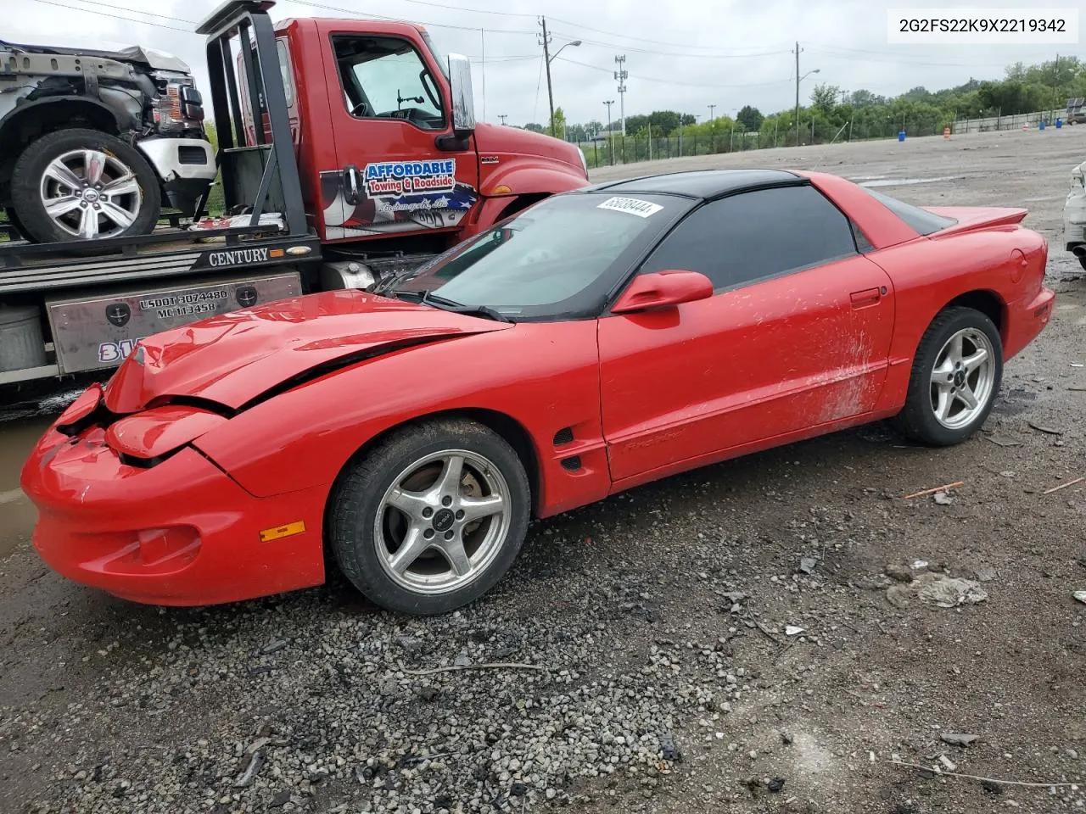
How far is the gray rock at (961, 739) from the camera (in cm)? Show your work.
Endpoints: (939, 738), (979, 739)
Real size: about 10.5 cm
Apparent size = sqrt((979 - 939)^2 + (739 - 738)^2) = 40 px
Focal length: about 830 px
Depth = focal length * real size / apparent size = 830 * 10.5 / 40 = 217.9 cm
